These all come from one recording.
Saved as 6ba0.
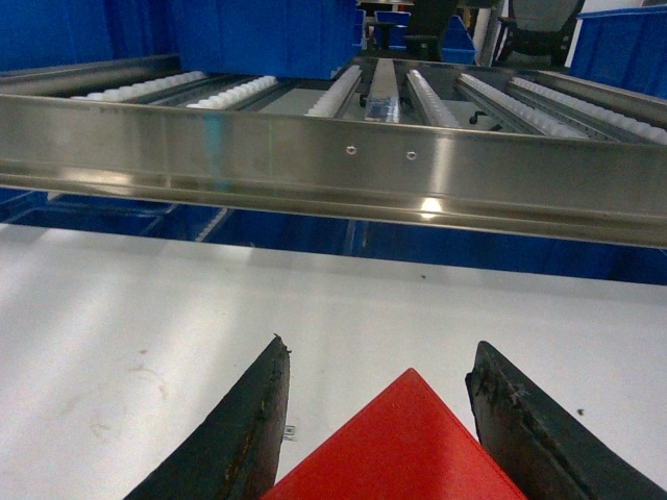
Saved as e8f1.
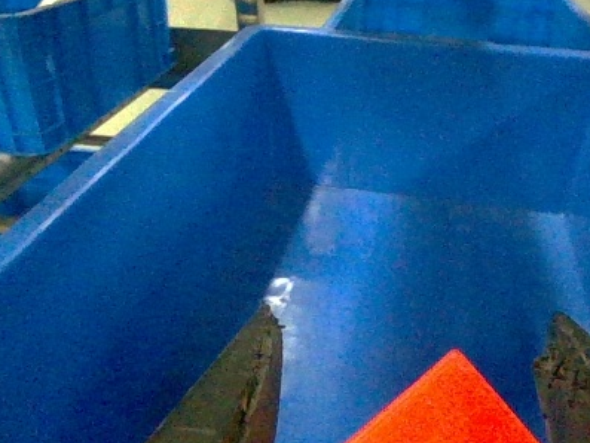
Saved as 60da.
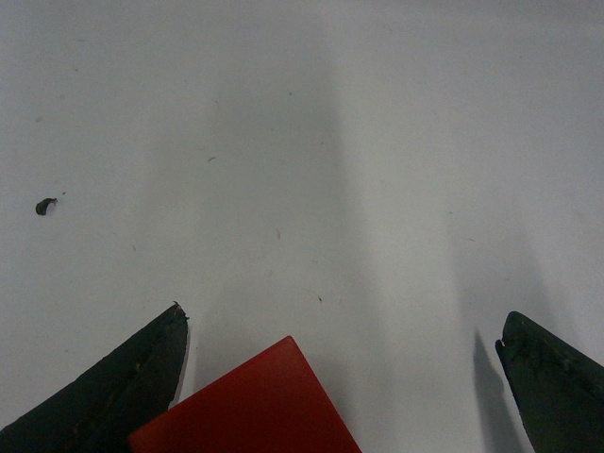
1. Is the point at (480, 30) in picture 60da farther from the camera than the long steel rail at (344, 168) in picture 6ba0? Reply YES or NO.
NO
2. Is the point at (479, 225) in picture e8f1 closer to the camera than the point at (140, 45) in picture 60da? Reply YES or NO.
NO
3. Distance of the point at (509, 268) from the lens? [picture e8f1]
0.526 meters
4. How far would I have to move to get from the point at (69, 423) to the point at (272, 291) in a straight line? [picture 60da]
0.061 meters
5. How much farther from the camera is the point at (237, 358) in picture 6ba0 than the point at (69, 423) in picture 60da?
0.323 meters
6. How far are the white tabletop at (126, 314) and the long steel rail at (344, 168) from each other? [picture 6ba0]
0.264 meters
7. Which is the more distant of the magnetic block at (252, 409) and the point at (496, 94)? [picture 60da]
The point at (496, 94)
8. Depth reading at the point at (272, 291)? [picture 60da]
0.114 meters
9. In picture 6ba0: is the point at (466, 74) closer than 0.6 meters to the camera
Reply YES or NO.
NO
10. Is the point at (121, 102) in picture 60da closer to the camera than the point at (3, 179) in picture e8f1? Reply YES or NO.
YES
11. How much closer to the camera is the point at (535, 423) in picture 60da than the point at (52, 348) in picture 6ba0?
0.298 meters
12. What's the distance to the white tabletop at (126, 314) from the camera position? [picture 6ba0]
0.424 meters
